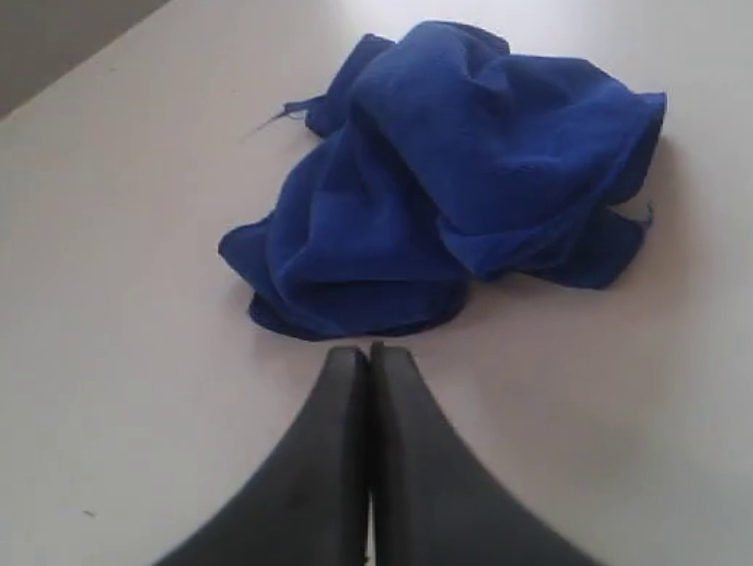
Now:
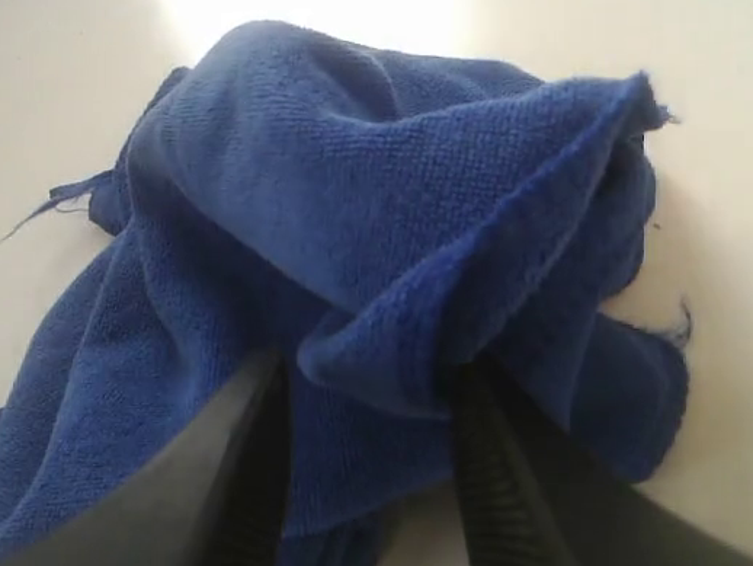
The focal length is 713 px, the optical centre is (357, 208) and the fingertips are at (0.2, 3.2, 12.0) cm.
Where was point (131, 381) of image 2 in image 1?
[349, 209]
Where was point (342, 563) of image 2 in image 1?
[446, 299]
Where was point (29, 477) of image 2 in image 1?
[295, 249]
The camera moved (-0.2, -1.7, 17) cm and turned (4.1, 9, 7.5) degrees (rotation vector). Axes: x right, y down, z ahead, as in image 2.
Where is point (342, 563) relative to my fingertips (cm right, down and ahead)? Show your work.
Match in image 1: (446, 299)
Lens distortion: small
Corrected for the turn = (446, 299) rotated by (-4.1, -9, -7.5) degrees = (349, 345)
Parallax in y = 345 − 563 = -218 px
Pixels from centre = 345 − 208 = 137 px
Depth = (focal length × move down − pixels from centre × move ahead) ÷ parallax = (713 × (-1.7) − 137 × 17) ÷ (-218) = (-1212.1 − 2329) ÷ (-218) = -3541.1 ÷ (-218) = 16.2 cm
Right of the camera = (x − centre x) × depth ÷ focal length = (342 − 357) × 16.2 ÷ 713 = -0.3 cm
Down from the camera = (y − centre y) × depth ÷ focal length = (563 − 208) × 16.2 ÷ 713 = 8.1 cm
From the fingertips = (right, down, depth) − fingertips = (-0.3, 8.1, 16.2) − (0.2, 3.2, 12.0) = (-0.5, 4.9, 4.2) cm
If I closed now, would that point be between the fingertips? no
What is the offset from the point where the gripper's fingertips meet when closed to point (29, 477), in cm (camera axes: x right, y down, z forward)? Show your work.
Match in image 1: (295, 249)
Lens distortion: small
Corrected for the turn = (295, 249) rotated by (-4.1, -9, -7.5) degrees = (189, 318)
Parallax in x = 189 − 29 = 160 px
Pixels from centre = 189 − 357 = -168 px
Depth = (focal length × move right − pixels from centre × move ahead) ÷ parallax = (713 × (-0.2) − (-168) × 17) ÷ 160 = (-142.6 − (-2856)) ÷ 160 = 2713.4 ÷ 160 = 17.0 cm
Right of the camera ≈ -7.7 cm
Down from the camera ≈ 6.3 cm
From the fingertips = (right, down, depth) − fingertips = (-7.7, 6.3, 17.0) − (0.2, 3.2, 12.0) = (-7.9, 3.1, 5.0) cm
If I closed now, would that point be between the fingertips? no
